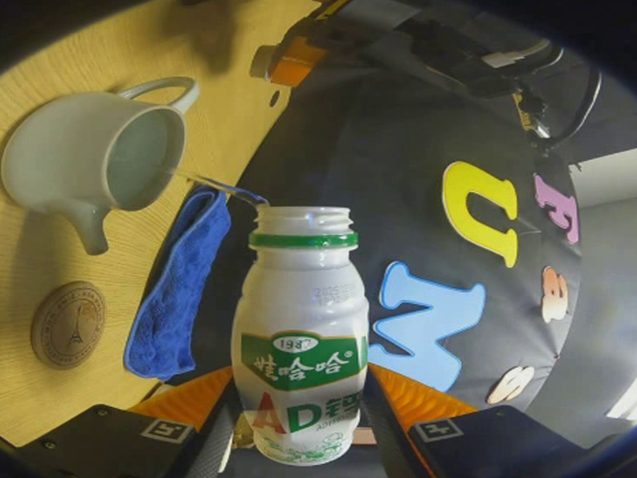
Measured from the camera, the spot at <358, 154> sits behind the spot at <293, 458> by 0.55 m.
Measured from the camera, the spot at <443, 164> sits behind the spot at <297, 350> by 0.58 m.
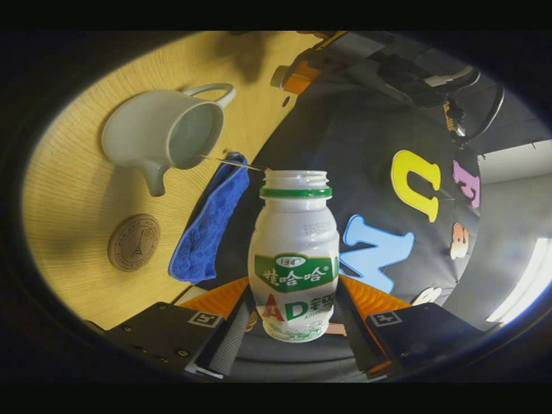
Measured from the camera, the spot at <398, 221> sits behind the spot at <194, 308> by 0.53 m.
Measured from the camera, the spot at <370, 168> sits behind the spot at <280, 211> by 0.53 m.
